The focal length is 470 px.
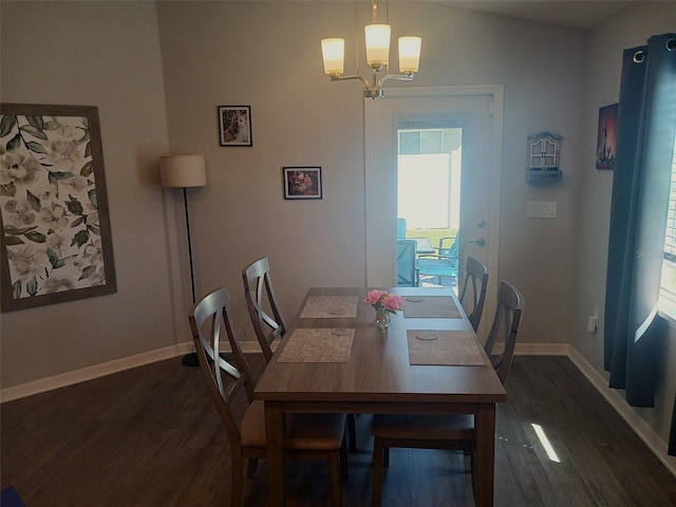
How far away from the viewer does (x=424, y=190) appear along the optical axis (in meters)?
3.63

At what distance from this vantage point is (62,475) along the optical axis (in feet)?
7.86

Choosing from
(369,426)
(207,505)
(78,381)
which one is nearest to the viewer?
(207,505)

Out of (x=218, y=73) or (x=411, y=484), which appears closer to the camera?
(x=411, y=484)

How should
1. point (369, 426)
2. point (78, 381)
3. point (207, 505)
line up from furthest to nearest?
point (78, 381)
point (369, 426)
point (207, 505)

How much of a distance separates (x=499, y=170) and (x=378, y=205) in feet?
3.07

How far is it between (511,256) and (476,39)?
5.32ft

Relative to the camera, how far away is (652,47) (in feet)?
7.22

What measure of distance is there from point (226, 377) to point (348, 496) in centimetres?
119

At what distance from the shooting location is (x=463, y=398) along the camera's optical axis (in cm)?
162

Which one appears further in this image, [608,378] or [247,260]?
[247,260]

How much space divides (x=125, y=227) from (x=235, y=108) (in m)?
1.23

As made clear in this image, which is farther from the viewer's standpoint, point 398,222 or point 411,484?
point 398,222

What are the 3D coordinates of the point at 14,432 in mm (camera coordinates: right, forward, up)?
(-1929, 2793, -1067)

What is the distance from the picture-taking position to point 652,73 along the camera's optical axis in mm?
2211

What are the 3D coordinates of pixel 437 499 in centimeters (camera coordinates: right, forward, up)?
(46, 214, -112)

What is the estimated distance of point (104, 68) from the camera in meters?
3.34

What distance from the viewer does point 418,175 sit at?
3619mm

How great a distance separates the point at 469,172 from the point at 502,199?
1.04ft

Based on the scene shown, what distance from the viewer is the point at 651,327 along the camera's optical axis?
93.9 inches

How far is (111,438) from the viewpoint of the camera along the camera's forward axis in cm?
271

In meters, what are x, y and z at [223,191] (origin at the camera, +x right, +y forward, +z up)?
(-0.91, 3.72, 0.49)

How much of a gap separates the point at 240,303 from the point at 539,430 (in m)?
2.37
